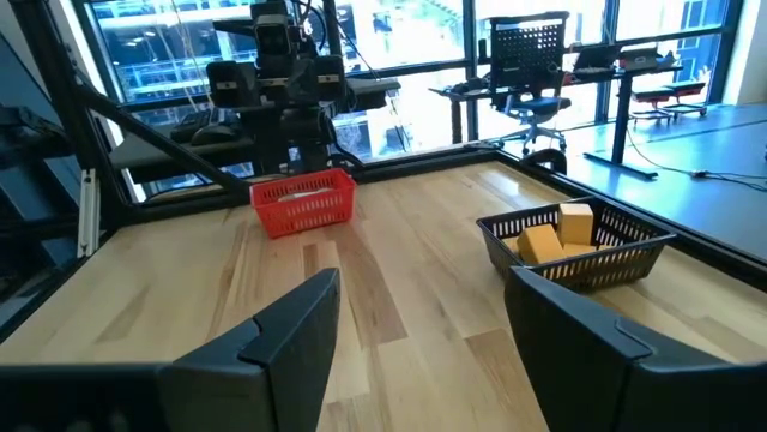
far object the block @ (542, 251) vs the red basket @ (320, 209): red basket
